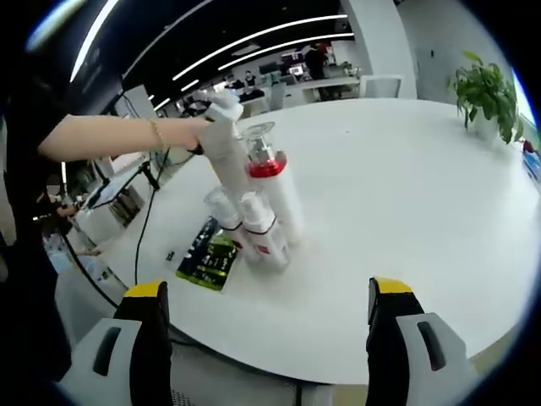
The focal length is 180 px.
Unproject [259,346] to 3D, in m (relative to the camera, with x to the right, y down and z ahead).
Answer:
(-0.010, 0.161, 0.158)

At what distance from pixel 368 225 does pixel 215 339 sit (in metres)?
0.264

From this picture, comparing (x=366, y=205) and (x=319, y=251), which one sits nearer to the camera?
(x=319, y=251)

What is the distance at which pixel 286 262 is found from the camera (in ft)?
0.741

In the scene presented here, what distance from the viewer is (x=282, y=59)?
12.356ft

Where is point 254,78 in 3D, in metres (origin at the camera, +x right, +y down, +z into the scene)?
(-0.400, -3.767, 4.382)

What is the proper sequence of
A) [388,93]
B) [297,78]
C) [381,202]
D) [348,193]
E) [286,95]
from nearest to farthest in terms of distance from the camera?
[381,202] → [348,193] → [388,93] → [286,95] → [297,78]

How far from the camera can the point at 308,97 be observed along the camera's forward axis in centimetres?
228.5

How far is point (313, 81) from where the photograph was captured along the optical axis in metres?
2.536

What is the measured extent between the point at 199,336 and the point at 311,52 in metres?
4.681

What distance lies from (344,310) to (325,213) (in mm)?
160

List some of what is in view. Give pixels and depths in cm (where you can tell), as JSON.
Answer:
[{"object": "large round white worktop", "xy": [406, 220], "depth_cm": 21.1}, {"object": "potted plant", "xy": [483, 89]}]

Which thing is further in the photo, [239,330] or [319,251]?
[319,251]

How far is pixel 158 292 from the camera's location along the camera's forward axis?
0.259ft

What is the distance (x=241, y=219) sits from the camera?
0.200 metres

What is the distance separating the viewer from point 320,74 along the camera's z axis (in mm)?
2866

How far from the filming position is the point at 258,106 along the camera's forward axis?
8.754 ft

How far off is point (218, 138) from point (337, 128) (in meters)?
0.497
